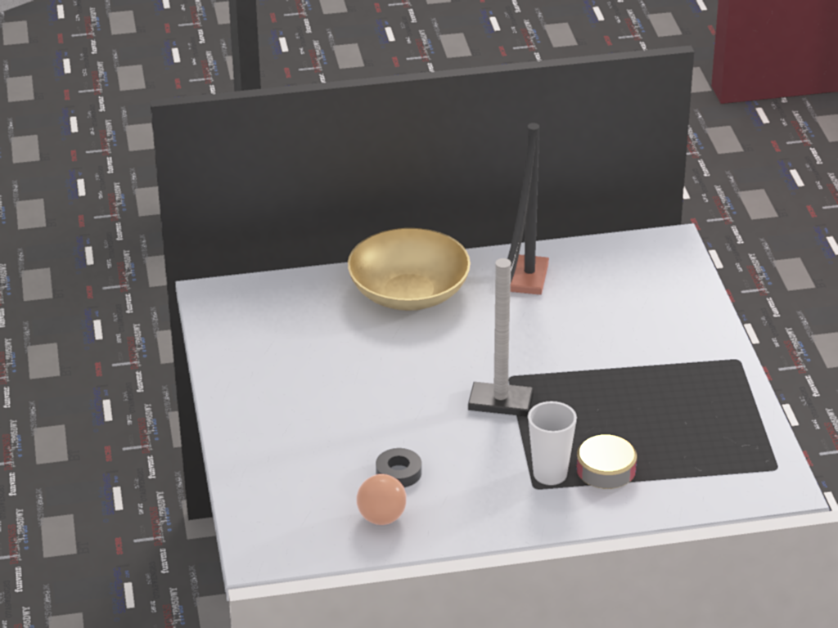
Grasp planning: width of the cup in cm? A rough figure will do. 6
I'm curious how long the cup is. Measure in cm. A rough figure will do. 12
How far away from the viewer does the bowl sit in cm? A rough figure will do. 375
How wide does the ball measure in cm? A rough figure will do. 7
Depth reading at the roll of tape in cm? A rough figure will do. 337
